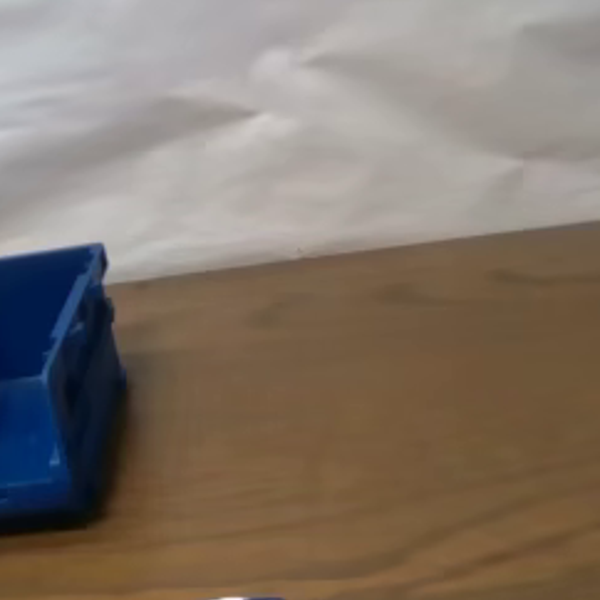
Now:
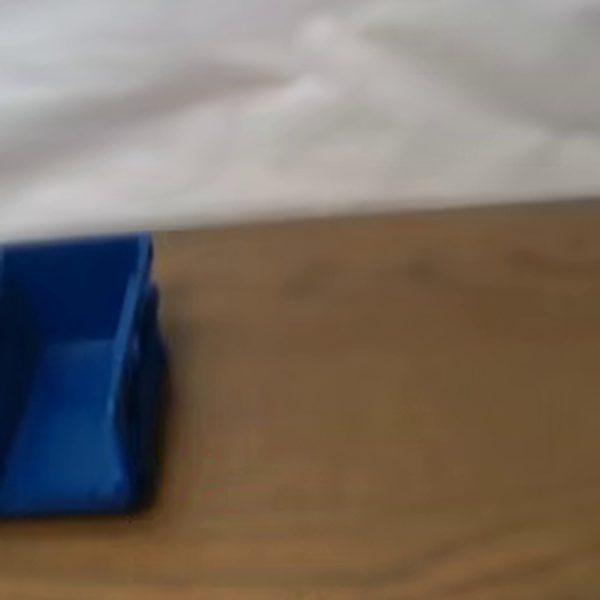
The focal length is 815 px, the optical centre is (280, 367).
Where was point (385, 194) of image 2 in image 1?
[355, 233]
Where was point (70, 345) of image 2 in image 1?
[22, 379]
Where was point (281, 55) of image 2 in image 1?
[238, 88]
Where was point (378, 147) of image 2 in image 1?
[343, 182]
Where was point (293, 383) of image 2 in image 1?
[263, 395]
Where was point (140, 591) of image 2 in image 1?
out of view
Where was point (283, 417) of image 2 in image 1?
[252, 426]
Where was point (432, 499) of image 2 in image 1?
[421, 487]
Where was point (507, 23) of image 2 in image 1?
[459, 45]
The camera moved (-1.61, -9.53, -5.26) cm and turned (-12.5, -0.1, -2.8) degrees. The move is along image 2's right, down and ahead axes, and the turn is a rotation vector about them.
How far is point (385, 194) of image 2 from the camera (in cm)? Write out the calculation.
Same point in image 1: (355, 233)
Lens distortion: small
With the camera's turn undone = (355, 233) rotated by (12.5, 0.1, 2.8) degrees = (373, 45)
Parallax in y = 45 - 194 = -149 px
Pixels from centre = 45 - 367 = -322 px
Depth = (focal length × move down - pixels from centre × move ahead) / parallax = (815 × (-9.53) - (-322) × (-5.26)) / (-149) = (-7766.95 - 1693.72) / (-149) = -9460.67 / (-149) = 63.5 cm
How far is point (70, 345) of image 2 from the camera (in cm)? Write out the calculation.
Same point in image 1: (22, 379)
Lens distortion: small
With the camera's turn undone = (22, 379) rotated by (12.5, 0.1, 2.8) degrees = (22, 186)
Parallax in y = 186 - 345 = -159 px
Pixels from centre = 186 - 367 = -181 px
Depth = (focal length × move down - pixels from centre × move ahead) / parallax = (815 × (-9.53) - (-181) × (-5.26)) / (-159) = (-7766.95 - 952.06) / (-159) = -8719.01 / (-159) = 54.8 cm
